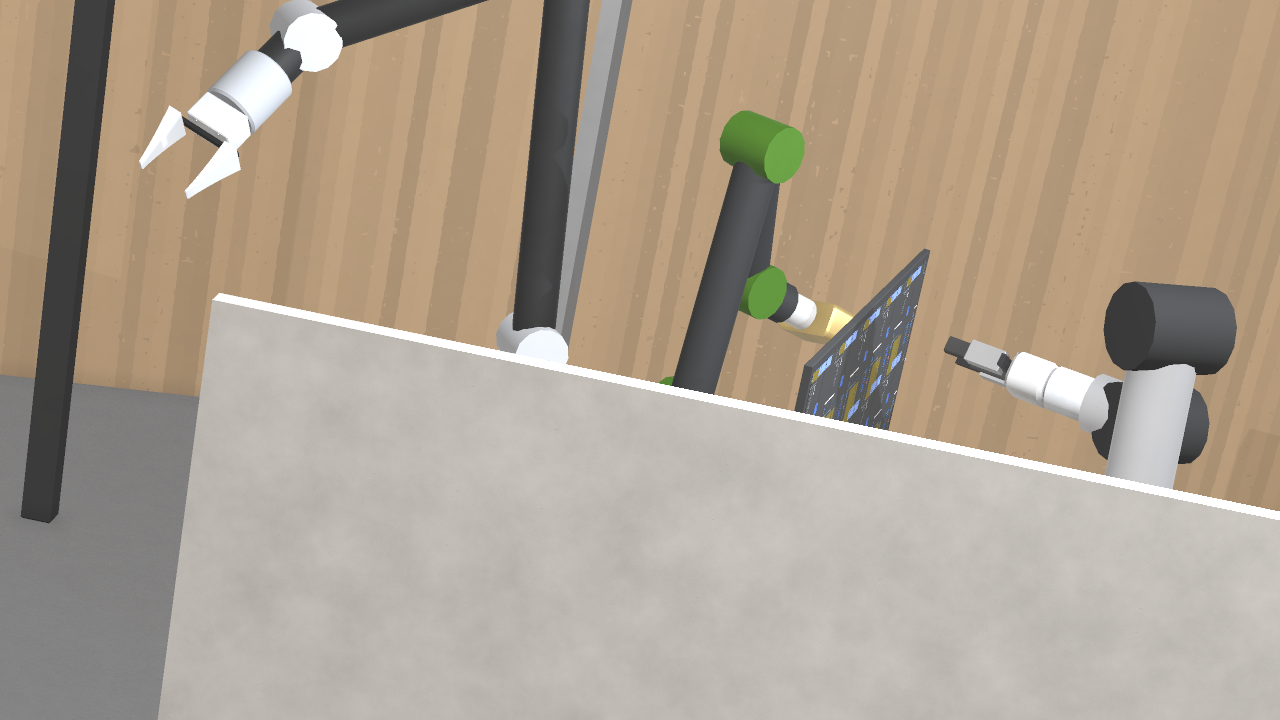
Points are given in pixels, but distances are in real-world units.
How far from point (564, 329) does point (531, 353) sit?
1.571 meters

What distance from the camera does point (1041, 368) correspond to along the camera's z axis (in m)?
2.530

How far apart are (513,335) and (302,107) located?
2.572 metres

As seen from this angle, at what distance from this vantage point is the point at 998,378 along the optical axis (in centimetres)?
260.4

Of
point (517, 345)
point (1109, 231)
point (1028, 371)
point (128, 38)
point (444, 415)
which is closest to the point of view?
point (444, 415)

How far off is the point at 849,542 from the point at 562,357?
3.802ft

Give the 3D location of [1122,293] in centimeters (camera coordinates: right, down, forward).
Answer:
(48.2, -6.6, 222.2)

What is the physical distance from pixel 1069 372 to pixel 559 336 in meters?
0.678

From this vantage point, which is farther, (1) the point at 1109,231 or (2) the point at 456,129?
(1) the point at 1109,231

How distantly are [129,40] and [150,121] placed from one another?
0.197m

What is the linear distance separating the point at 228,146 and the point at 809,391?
93.6cm

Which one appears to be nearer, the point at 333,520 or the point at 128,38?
the point at 333,520

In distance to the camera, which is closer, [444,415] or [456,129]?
[444,415]

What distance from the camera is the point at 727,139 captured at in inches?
104.74

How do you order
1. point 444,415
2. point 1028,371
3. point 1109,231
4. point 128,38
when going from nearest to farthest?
point 444,415, point 1028,371, point 128,38, point 1109,231

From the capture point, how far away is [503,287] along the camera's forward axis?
18.131 ft

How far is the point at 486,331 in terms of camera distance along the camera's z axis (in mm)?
5558

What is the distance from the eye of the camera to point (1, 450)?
4.957m

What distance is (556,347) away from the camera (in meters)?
2.859

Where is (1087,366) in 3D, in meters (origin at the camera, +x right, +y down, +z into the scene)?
(1.183, 0.017, 5.875)

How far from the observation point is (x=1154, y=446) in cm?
221.8

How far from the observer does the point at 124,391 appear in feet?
17.817

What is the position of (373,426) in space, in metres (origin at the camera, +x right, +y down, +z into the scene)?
(-0.211, 0.053, 1.758)
